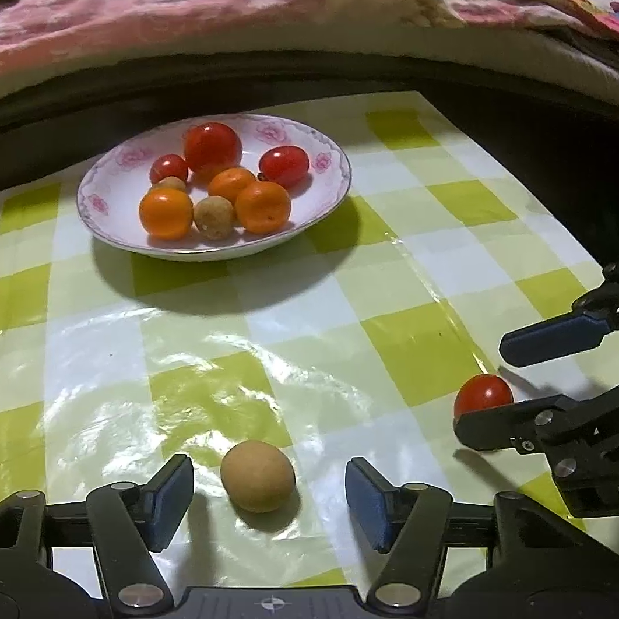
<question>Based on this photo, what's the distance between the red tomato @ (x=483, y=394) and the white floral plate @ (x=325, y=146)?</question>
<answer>20.8cm</answer>
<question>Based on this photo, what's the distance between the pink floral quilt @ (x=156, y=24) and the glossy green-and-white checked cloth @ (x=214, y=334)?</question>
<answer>24.7cm</answer>
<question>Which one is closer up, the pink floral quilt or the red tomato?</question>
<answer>The red tomato</answer>
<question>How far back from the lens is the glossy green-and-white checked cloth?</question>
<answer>22.3cm</answer>
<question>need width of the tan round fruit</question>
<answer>2.8cm</answer>
